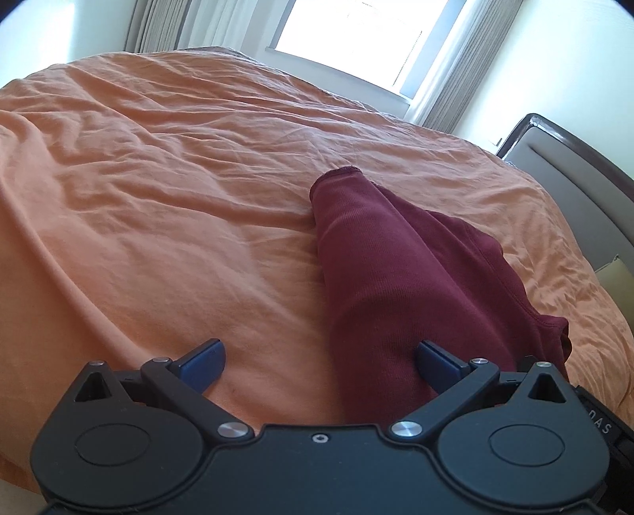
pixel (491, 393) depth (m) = 0.08
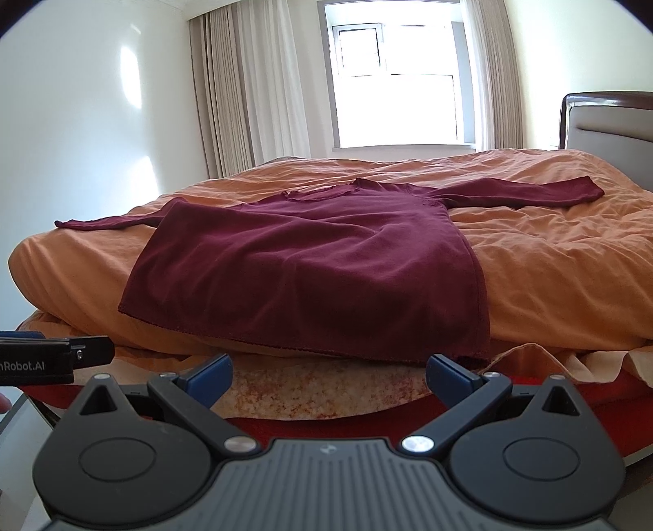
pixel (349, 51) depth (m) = 2.82
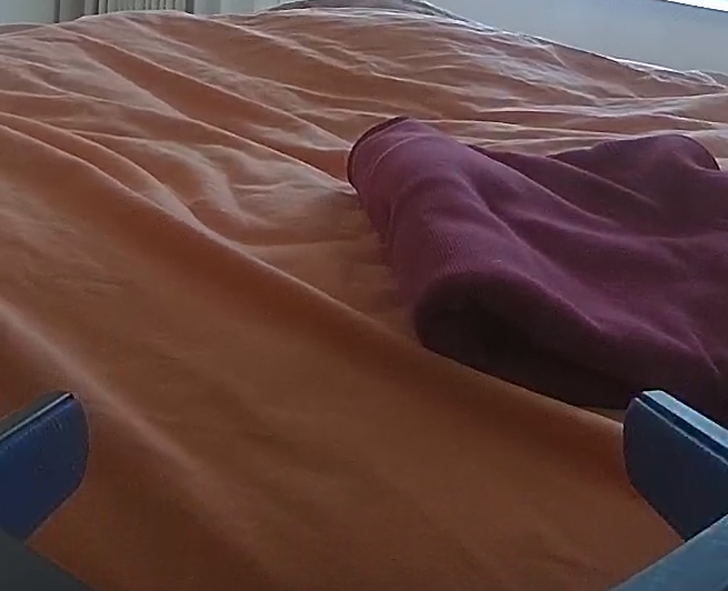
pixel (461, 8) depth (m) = 2.88
